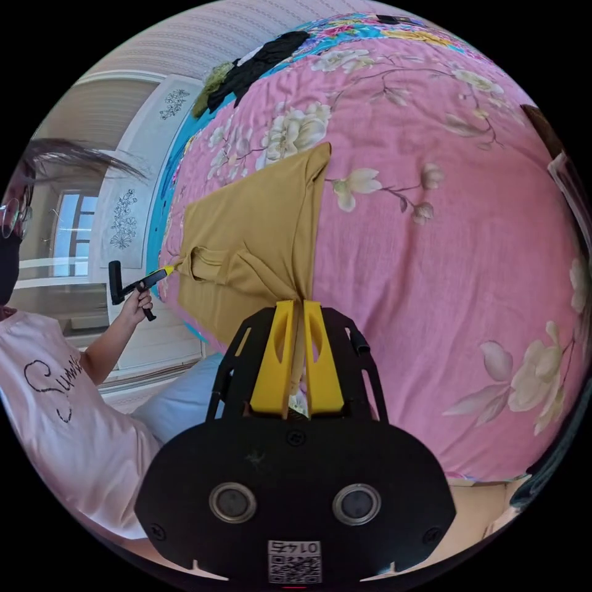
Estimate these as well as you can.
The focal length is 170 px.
### How far away does point 324,290 sit from the point where this was shot (cm)?
17.4 centimeters

### please estimate depth for point 168,324
Give it in cm.
122.4 centimeters

### What is the distance between the camera and point 377,309 (cm)?
14.4 centimeters

### Along the viewing direction, how far away is point 401,235 (cm)?
12.6 centimeters

### From the viewpoint of this shot, is point 438,353 under 20 centimeters away? Return a boolean.
true

### What's nearer the camera in this picture, point 193,298 or point 280,160?
point 280,160

### Estimate the real-world distance between point 438,353 and point 193,298. Give it in cm.
45.5 centimeters

